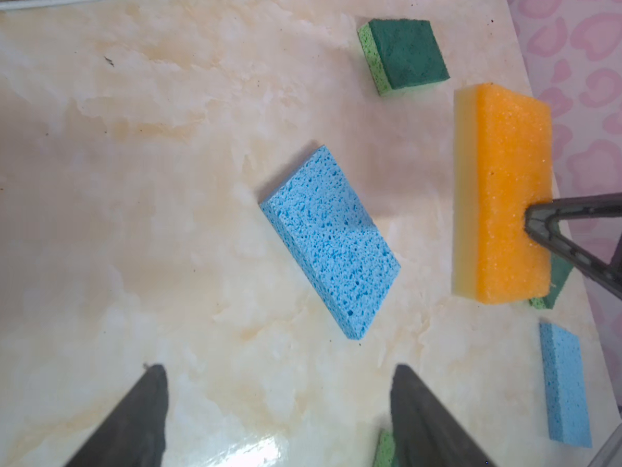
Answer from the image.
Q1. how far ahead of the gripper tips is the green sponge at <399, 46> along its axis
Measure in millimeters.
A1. 326 mm.

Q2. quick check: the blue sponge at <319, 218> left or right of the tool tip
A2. Right.

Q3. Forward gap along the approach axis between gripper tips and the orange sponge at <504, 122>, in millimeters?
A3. 145 mm.

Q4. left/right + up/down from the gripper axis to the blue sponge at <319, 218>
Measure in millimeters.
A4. 34 mm to the right and 50 mm down.

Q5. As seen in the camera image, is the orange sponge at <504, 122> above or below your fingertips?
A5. Above.

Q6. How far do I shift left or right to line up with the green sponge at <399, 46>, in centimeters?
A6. 13 cm to the right.

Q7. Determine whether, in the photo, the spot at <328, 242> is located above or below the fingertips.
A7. Above.

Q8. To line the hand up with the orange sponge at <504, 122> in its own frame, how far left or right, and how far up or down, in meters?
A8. 0.14 m to the right and 0.02 m up.

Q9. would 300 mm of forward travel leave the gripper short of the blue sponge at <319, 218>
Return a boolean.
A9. False

